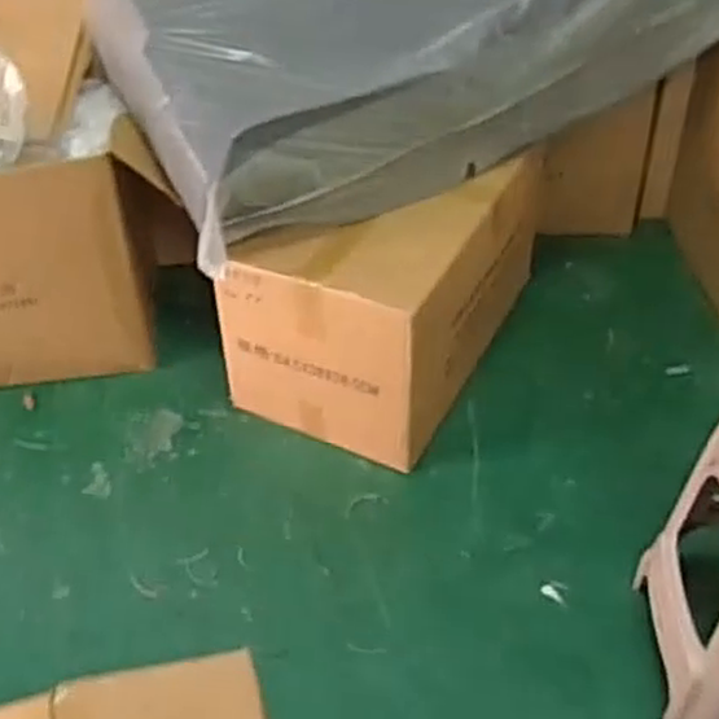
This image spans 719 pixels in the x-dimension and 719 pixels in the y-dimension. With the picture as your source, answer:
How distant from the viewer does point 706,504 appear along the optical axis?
4.413 ft

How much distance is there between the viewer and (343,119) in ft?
4.935

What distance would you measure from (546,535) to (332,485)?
366 millimetres

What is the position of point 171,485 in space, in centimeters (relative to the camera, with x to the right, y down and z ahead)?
(-34.2, 22.6, 167.7)

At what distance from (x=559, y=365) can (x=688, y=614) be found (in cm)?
64.7

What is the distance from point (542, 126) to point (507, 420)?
0.536 m

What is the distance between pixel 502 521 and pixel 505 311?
1.613 ft

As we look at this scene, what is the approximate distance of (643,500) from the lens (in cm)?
160.9

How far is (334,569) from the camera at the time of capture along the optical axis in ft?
5.139

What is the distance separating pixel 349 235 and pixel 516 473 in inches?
20.36

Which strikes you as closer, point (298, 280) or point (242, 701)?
point (242, 701)

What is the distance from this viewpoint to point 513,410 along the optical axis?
179.4 cm

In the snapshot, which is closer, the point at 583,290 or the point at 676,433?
the point at 676,433

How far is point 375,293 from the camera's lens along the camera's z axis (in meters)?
1.509

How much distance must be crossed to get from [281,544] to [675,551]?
0.612 meters

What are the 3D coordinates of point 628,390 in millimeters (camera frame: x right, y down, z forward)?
(489, 55, 1804)

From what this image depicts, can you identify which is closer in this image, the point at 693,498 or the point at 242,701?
the point at 242,701

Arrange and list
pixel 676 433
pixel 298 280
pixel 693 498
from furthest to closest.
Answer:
pixel 676 433
pixel 298 280
pixel 693 498

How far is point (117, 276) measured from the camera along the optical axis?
5.643 feet

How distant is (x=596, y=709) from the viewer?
4.443 feet

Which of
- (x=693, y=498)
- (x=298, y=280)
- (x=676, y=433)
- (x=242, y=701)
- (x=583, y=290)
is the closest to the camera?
(x=242, y=701)

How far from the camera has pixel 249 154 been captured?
1.436m

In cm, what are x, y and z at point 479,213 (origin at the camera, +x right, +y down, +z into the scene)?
(19.6, -24.5, 159.2)
